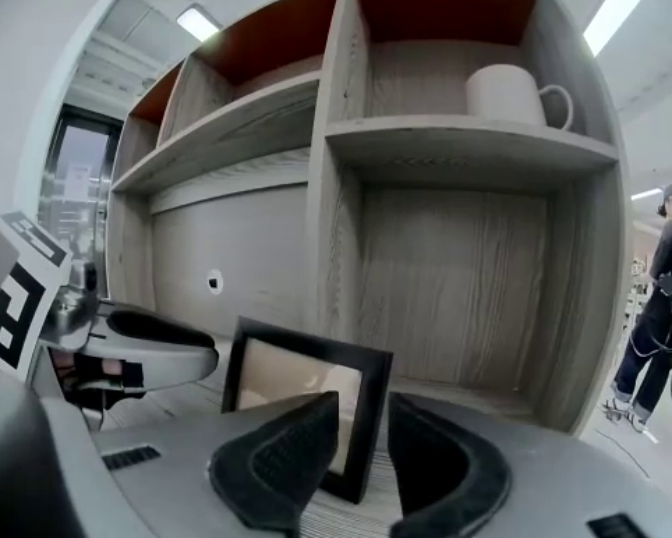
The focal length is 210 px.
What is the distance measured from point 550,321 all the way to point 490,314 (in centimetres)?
7.6

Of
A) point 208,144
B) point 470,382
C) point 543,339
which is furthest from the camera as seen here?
point 208,144

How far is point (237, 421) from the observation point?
0.064 meters

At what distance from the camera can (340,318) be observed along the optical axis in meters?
0.224

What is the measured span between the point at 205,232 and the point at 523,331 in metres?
0.583

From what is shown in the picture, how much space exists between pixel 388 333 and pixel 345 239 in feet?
0.502

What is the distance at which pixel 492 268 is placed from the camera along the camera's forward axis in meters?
0.223

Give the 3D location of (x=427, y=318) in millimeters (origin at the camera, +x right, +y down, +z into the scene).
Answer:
(123, 66, 260)

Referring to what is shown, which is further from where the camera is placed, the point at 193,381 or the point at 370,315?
the point at 370,315

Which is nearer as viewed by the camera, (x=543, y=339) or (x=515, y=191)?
(x=543, y=339)

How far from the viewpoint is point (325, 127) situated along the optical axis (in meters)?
0.160

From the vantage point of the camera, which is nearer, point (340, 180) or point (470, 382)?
point (340, 180)

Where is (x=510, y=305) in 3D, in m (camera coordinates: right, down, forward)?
(0.223, 0.044, 0.213)

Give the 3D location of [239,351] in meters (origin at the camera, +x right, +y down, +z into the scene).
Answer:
(-0.082, 0.067, 0.162)

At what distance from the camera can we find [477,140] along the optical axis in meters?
0.128

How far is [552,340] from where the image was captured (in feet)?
0.495

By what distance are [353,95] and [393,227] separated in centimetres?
17.0

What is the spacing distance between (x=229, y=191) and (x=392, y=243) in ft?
1.013

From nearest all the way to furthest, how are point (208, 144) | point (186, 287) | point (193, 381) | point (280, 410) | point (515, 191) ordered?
point (280, 410)
point (193, 381)
point (515, 191)
point (208, 144)
point (186, 287)

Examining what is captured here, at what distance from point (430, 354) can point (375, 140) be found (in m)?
0.267

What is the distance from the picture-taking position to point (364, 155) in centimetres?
18.6

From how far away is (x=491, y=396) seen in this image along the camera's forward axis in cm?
20.0

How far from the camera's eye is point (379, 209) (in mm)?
279
